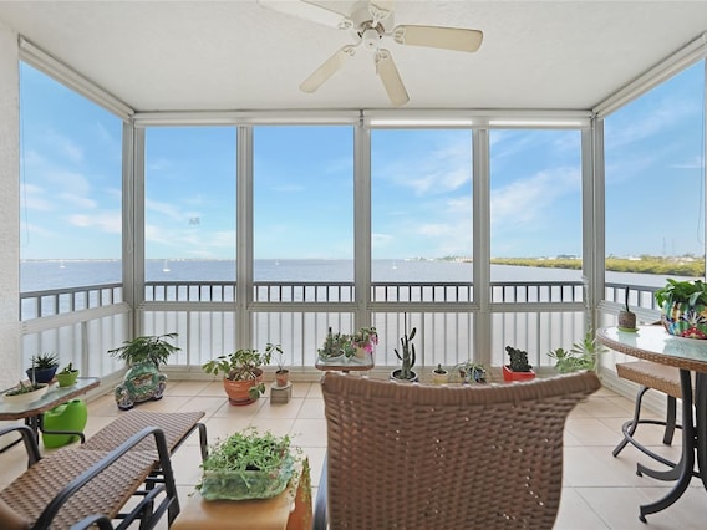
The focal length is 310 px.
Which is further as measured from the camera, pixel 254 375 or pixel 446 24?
pixel 254 375

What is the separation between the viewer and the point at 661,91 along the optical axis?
7.91ft

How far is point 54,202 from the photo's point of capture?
2.65 m

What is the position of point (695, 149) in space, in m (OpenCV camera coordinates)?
(2.48, -0.83, 2.17)

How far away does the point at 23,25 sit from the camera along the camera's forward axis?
2.15m

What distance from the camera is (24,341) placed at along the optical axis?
7.84ft

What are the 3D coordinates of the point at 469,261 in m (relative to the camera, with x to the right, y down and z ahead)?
(1.21, -0.03, 3.19)

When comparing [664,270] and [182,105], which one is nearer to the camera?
[664,270]

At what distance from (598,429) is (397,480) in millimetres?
2369

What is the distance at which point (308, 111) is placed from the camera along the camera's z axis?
3109 millimetres

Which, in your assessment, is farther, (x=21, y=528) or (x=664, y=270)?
(x=664, y=270)

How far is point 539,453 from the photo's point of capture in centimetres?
71

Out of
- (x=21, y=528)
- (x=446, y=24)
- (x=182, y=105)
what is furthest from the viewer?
(x=182, y=105)

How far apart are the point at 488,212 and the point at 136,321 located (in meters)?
3.78

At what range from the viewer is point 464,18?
1925 mm

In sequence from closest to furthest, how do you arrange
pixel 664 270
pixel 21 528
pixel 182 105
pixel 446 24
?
pixel 21 528, pixel 446 24, pixel 664 270, pixel 182 105

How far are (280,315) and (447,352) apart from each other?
1797 mm

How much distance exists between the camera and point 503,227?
3165 mm

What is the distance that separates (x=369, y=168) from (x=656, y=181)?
242 centimetres

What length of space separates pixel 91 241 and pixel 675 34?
16.1 ft

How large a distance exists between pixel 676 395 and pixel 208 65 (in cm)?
371

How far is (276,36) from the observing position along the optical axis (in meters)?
2.15

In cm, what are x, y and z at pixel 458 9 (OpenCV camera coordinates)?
(64, -153, 186)
